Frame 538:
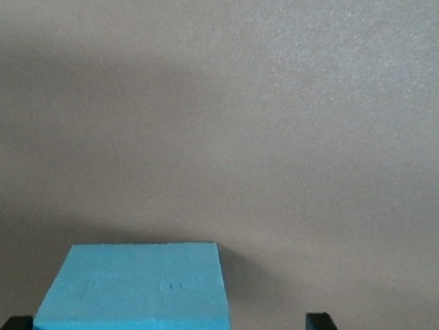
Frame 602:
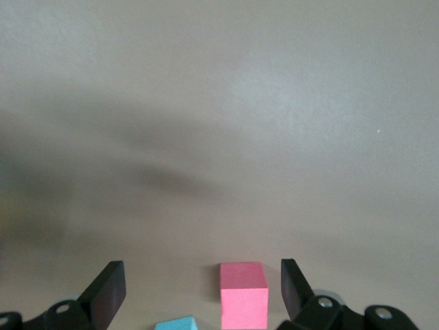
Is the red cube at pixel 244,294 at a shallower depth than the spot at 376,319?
no
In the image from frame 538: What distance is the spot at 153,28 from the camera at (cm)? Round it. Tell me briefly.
The spot at 153,28 is at a depth of 18 centimetres.
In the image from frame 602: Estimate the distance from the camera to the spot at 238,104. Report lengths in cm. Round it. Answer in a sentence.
The camera's distance to the spot at 238,104 comes out to 34 centimetres.
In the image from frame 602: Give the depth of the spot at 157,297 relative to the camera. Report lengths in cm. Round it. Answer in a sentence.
The spot at 157,297 lies at roughly 39 centimetres from the camera.
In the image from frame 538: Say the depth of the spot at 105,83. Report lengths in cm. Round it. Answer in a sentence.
Measured from the camera, the spot at 105,83 is 18 centimetres away.
